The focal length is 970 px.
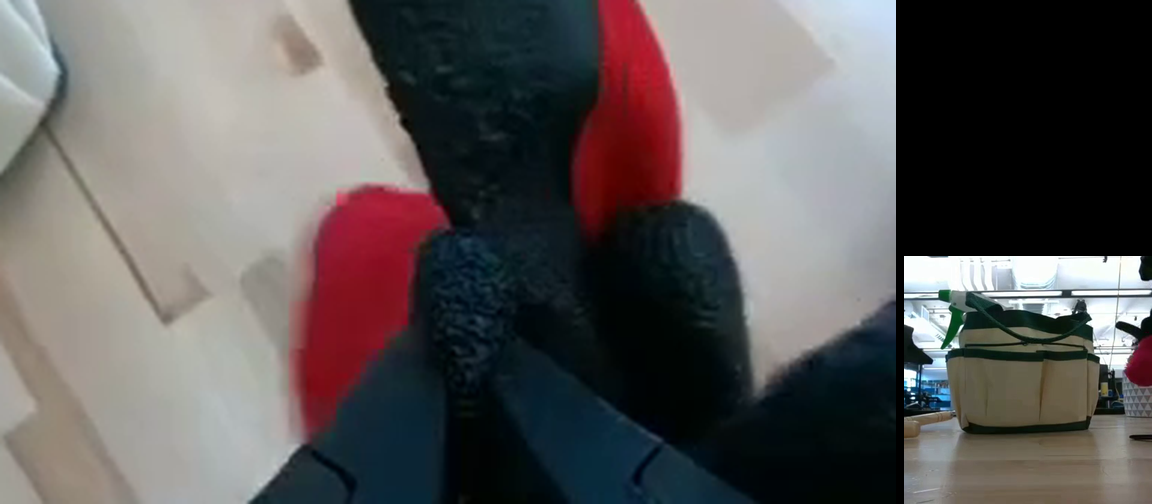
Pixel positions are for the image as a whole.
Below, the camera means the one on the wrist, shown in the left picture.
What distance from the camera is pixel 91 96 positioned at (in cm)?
30.5

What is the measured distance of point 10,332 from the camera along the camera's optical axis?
0.286 meters

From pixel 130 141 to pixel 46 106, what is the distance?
0.093ft

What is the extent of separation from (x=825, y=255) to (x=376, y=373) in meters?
0.235

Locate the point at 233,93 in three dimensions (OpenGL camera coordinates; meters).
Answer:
(-0.069, 0.051, -0.306)

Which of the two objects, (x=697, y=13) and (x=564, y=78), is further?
(x=697, y=13)

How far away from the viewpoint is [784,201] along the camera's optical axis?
0.299 meters

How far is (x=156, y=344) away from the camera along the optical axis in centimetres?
28.6

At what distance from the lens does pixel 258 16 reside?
31.3 centimetres

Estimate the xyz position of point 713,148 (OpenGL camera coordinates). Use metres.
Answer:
(0.081, 0.032, -0.303)

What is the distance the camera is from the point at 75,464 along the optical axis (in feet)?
0.909

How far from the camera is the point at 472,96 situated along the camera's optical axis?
12.4 centimetres

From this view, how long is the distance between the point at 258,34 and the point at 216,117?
1.25 inches

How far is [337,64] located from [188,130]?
5.2 cm

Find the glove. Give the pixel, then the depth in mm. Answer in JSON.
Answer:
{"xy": [534, 73], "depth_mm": 125}

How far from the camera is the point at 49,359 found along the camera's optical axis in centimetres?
28.4

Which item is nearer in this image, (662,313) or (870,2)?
(662,313)

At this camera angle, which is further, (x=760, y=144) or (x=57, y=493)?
(x=760, y=144)
